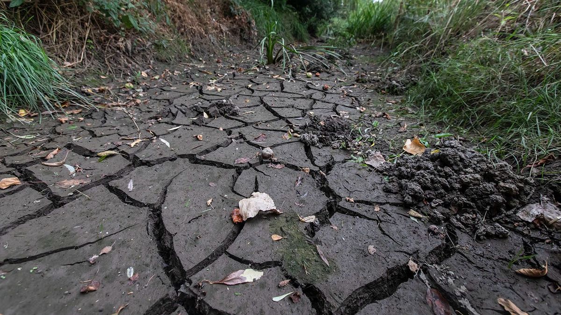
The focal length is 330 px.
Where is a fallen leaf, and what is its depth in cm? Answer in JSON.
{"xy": [239, 277], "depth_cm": 43.4}
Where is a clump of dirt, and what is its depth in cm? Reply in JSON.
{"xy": [460, 186], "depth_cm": 56.0}
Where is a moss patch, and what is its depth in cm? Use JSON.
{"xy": [299, 250], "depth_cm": 47.2}
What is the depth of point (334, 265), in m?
0.452
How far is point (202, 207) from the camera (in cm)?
55.7
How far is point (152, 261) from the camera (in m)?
0.459
